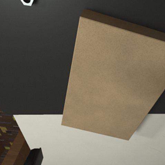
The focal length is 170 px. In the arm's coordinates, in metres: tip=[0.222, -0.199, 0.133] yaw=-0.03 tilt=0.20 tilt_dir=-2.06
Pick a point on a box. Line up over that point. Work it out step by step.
Box: at (118, 74)
Where the gripper would land: (117, 67)
Offset right in the image ~ 0.002 m
Offset up in the image ~ -0.009 m
Image right, in the arm's axes = (cos(yaw), sin(yaw)) = (cos(-0.03), sin(-0.03)) = (1.000, -0.030)
Image up, in the arm's axes = (-sin(yaw), cos(yaw)) = (0.030, 1.000)
Move = offset right * image right + offset up * image up = 0.002 * (1.000, -0.030) + (-0.009) * (0.030, 1.000) = (0.002, -0.009) m
Target = tip + move = (0.222, -0.199) + (0.002, -0.009) = (0.224, -0.208) m
Distance to move = sqrt(0.002**2 + (-0.009)**2) = 0.009 m
Already lined up (within 0.02 m)? 0.009 < 0.02, so yes
